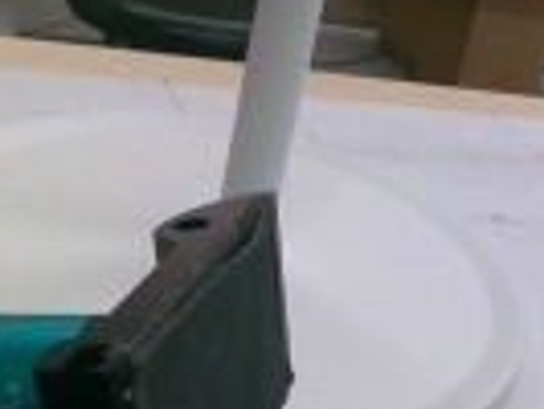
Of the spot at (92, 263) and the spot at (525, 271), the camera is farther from the spot at (525, 271).
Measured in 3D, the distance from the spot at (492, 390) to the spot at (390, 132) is 8.9 inches.
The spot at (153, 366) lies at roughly 2.8 inches from the camera.
